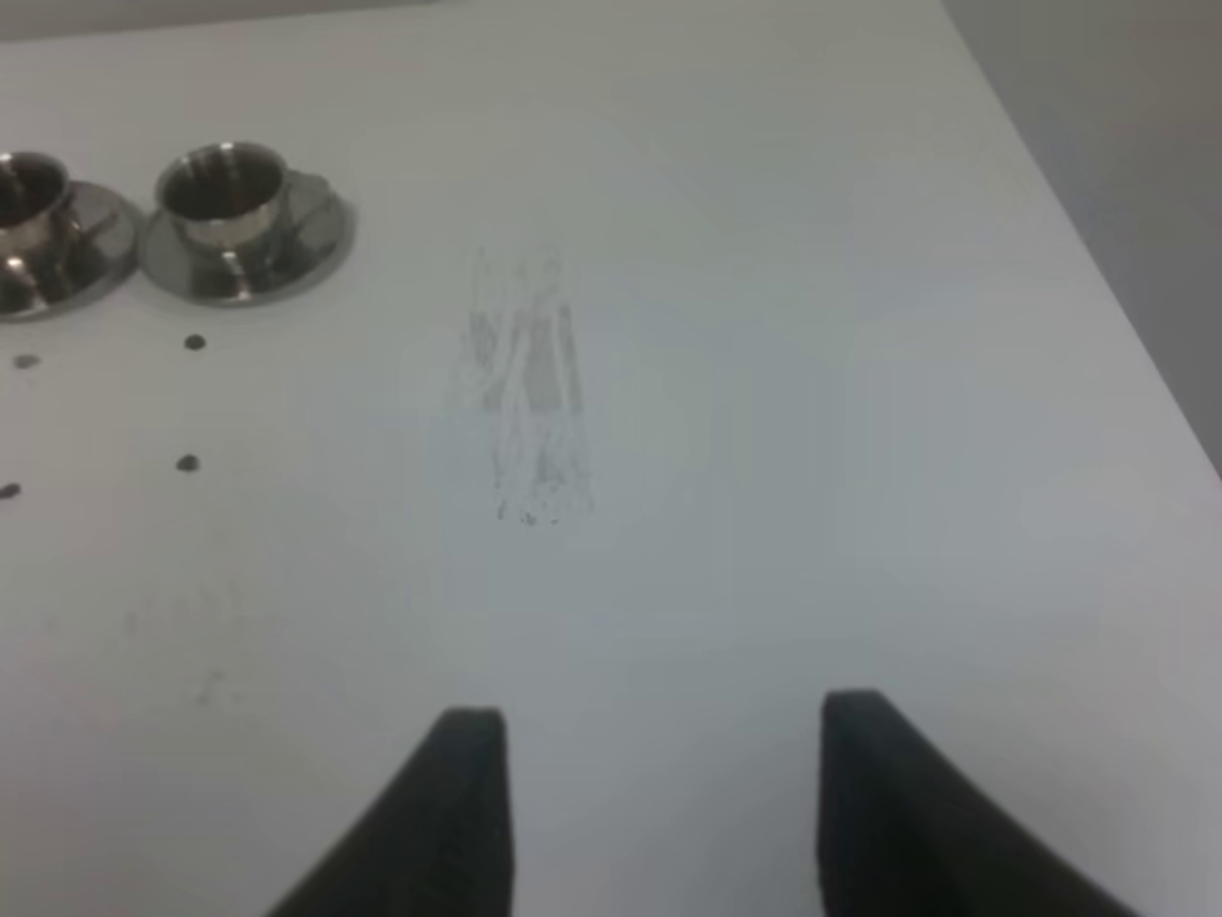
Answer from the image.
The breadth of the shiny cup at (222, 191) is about 5.3 cm.
